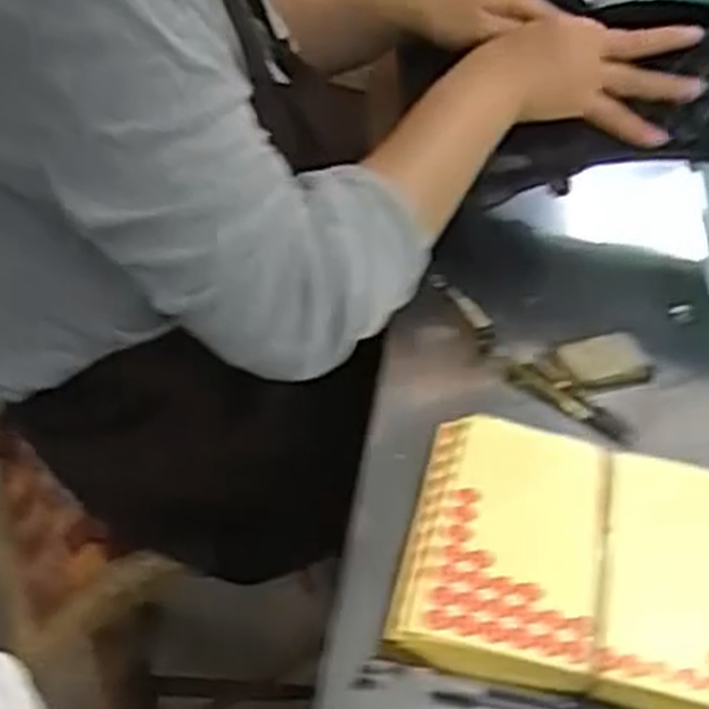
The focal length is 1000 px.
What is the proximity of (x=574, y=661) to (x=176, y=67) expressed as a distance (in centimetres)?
37.5

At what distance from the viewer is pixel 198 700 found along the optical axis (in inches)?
40.99

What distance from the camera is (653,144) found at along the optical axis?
2.426ft

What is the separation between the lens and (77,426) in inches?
30.19

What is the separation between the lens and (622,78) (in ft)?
2.425

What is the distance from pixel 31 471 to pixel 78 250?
0.394 meters

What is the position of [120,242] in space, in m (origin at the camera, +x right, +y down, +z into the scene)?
(-0.135, -0.065, 0.590)

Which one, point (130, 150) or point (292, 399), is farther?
point (292, 399)

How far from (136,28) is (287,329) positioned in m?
0.185

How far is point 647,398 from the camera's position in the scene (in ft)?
2.977

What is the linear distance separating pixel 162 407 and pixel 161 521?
4.72 inches

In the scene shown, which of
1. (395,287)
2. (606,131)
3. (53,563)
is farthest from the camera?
(53,563)

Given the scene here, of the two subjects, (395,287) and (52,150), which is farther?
(395,287)

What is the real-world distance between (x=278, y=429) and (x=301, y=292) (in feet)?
0.648

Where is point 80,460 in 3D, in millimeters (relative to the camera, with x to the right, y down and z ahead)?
(-212, 82, 792)

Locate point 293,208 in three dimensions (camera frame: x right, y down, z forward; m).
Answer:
(-0.036, -0.086, 0.597)

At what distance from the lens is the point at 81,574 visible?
2.854 feet

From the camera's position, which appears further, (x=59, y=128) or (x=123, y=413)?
(x=123, y=413)

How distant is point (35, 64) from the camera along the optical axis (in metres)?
0.543

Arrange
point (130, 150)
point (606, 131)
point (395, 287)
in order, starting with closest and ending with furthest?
point (130, 150)
point (395, 287)
point (606, 131)

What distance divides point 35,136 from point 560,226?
0.554 metres

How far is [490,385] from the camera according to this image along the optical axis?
69.8 centimetres

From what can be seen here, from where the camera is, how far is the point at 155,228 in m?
0.573
